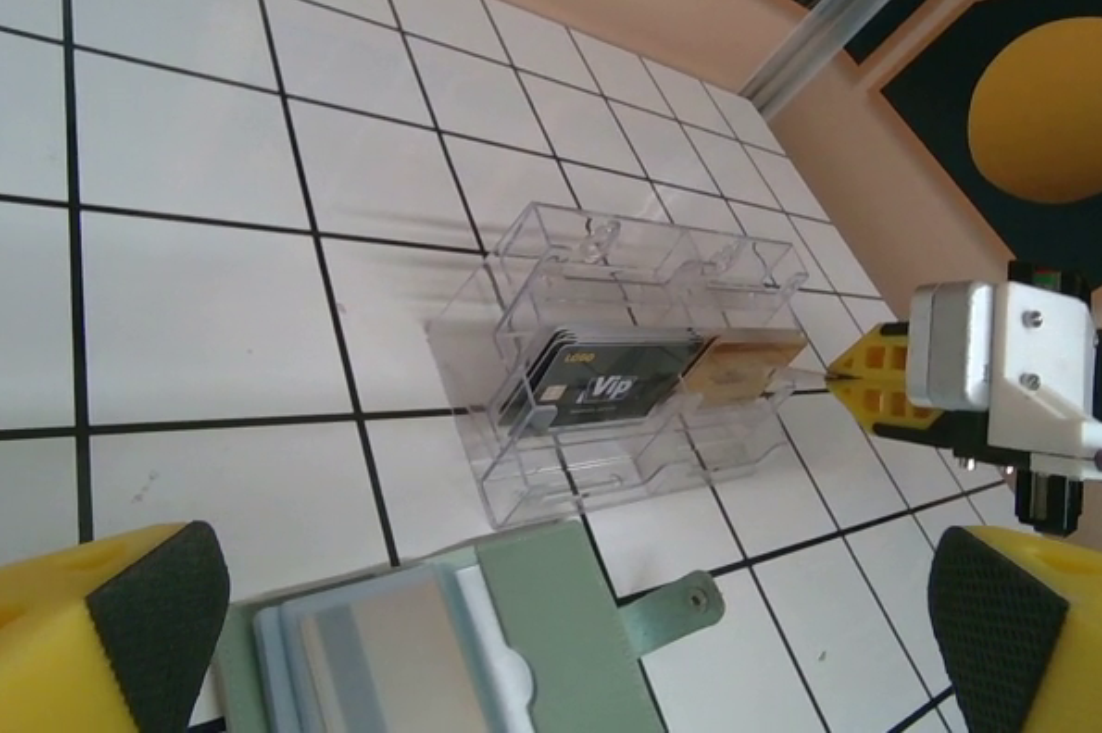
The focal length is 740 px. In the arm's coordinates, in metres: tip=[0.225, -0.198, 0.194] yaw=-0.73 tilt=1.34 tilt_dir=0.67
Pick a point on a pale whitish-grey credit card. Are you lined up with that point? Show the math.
Pale whitish-grey credit card: at (376, 650)
Spot straight below the gripper: below the picture
Gap right in the picture ≈ 0.040 m
Gap up in the picture ≈ 0.052 m
Picture right, in the arm's axes = (cos(yaw), sin(yaw)) = (cos(-0.73), sin(-0.73)) = (0.745, -0.667)
Picture up, in the arm's axes = (-sin(yaw), cos(yaw)) = (0.667, 0.745)
Move = gap right × picture right + gap up × picture up = 0.040 × (0.745, -0.667) + 0.052 × (0.667, 0.745) = (0.064, 0.012) m
Goal = tip + move = (0.225, -0.198) + (0.064, 0.012) = (0.289, -0.186) m
Distance to move = √(0.064² + 0.012²) = 0.065 m
Lined up (within 0.02 m)? 0.065 ≥ 0.02, so no
